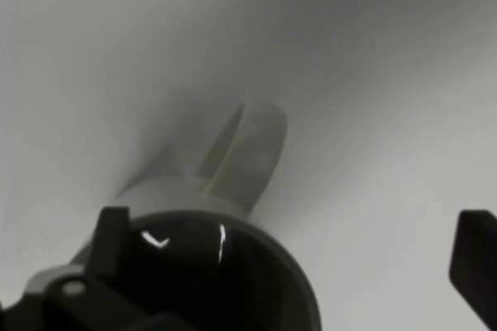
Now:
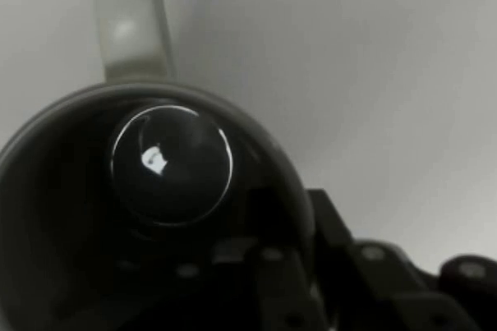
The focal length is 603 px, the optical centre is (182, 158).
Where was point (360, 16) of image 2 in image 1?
out of view
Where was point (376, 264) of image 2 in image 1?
on the gripper
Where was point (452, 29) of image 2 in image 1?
out of view
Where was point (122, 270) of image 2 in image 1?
moved
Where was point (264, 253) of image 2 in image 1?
on the gripper
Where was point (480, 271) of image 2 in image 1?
on the gripper
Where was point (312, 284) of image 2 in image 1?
on the gripper
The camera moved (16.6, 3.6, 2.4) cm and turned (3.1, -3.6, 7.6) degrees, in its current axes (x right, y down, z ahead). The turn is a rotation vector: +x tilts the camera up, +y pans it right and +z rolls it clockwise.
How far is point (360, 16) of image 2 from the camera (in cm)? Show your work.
Same point in image 1: out of view, so can't triangulate
Estimated depth: about 26.2 cm
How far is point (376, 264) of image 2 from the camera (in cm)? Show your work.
Same point in image 1: it moves with the camera, so can't triangulate
Estimated depth: about 12.5 cm
